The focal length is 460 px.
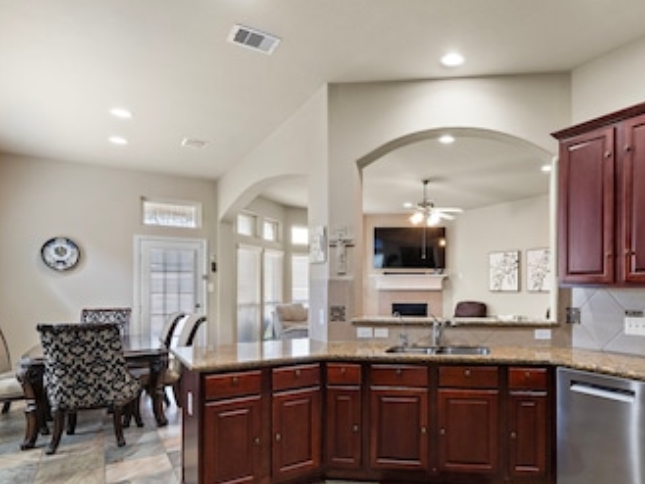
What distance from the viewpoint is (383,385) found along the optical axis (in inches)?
116

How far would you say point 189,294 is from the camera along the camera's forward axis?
738cm

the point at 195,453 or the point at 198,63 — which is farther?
the point at 198,63

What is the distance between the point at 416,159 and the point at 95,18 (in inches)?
136

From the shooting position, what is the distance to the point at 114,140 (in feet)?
19.8

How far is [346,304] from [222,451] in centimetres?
137

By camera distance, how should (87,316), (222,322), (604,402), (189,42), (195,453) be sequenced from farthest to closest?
1. (222,322)
2. (87,316)
3. (189,42)
4. (195,453)
5. (604,402)

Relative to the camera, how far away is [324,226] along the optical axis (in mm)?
3826

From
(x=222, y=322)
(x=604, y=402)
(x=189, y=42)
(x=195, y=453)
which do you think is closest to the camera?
(x=604, y=402)

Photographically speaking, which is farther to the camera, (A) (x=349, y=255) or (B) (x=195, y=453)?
(A) (x=349, y=255)

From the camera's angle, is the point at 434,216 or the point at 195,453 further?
the point at 434,216

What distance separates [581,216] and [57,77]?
4114mm

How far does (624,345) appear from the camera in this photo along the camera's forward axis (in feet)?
8.50

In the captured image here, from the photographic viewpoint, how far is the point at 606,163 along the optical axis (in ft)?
8.31

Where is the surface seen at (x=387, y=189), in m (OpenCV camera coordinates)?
(1.11, -0.80, 7.36)

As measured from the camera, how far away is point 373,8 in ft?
9.47

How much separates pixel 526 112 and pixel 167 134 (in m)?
3.86

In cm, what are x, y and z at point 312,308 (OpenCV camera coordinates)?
(-3, 58, 395)

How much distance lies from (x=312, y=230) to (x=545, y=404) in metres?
2.32

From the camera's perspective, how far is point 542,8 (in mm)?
2604

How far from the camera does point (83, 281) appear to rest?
276 inches

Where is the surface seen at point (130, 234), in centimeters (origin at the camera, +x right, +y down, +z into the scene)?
(-244, -3, 721)

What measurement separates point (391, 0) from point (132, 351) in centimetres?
370
